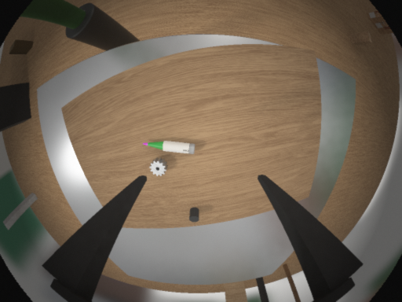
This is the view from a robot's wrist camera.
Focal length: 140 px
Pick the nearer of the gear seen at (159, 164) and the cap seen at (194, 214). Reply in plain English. That's the gear.
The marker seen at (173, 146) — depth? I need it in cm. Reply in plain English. The depth is 22.3 cm.
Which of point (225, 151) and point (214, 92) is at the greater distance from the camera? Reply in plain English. Point (225, 151), I'd say.
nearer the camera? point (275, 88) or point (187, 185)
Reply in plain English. Point (275, 88).
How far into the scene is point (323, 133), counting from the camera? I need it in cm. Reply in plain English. That's 23.2 cm.
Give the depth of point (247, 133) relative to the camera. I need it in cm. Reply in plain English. I'd estimate 23.4 cm.
